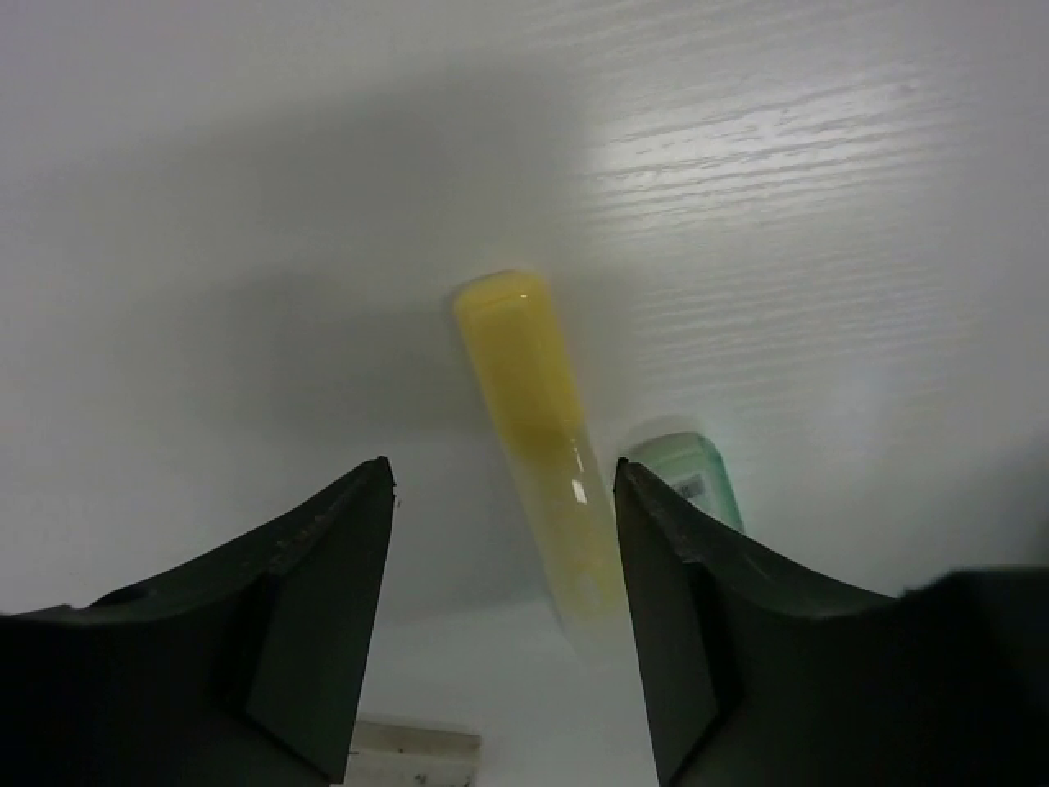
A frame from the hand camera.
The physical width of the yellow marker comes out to 0.02 m.
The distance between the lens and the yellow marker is 0.17 m.
